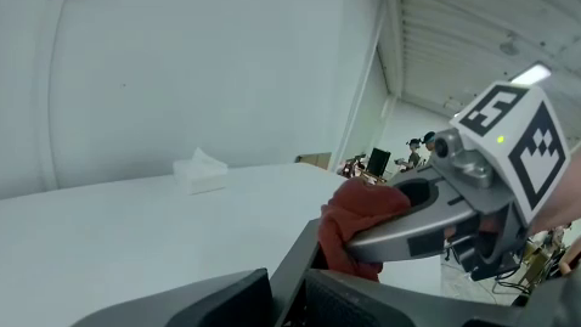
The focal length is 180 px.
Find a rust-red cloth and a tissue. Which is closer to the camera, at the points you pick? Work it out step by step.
Rust-red cloth: pixel (359, 206), depth ≈ 14.6 cm
Tissue: pixel (202, 174), depth ≈ 37.0 cm
Depths: 14.6 < 37.0
Closer to the camera: rust-red cloth
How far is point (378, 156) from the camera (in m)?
3.48
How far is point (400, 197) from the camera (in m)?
0.14
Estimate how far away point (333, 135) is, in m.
1.57
